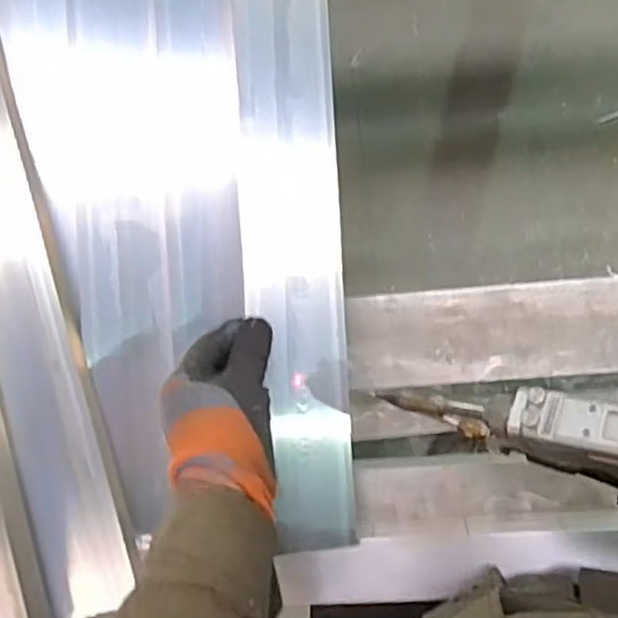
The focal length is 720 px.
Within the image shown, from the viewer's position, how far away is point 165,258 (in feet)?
2.024

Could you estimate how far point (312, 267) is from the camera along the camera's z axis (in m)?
0.566

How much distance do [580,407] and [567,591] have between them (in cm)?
16.6

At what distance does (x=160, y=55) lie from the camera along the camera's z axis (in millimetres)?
608

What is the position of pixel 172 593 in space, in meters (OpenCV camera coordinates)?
(-0.076, 0.159, 0.421)

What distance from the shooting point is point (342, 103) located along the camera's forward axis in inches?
52.04

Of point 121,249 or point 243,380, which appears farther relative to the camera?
point 121,249

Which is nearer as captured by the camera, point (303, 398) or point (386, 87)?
point (303, 398)

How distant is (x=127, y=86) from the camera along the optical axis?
609 mm

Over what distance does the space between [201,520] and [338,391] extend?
15.9 centimetres

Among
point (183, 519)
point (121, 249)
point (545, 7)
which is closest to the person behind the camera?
point (183, 519)

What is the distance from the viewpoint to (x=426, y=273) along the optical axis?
1354 millimetres

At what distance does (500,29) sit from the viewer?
51.92 inches

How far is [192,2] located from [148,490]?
410 mm

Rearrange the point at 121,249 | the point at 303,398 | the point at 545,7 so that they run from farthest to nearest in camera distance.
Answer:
the point at 545,7, the point at 121,249, the point at 303,398

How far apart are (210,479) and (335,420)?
13.1 centimetres

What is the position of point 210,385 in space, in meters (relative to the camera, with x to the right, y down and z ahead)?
(-0.066, 0.051, 0.501)

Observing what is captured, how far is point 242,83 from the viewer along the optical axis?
57.7cm

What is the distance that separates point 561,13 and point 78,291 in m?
1.124

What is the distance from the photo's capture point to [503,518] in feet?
1.969

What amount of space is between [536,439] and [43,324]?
395mm

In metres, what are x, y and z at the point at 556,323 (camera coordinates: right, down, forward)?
(0.260, 0.014, 0.735)
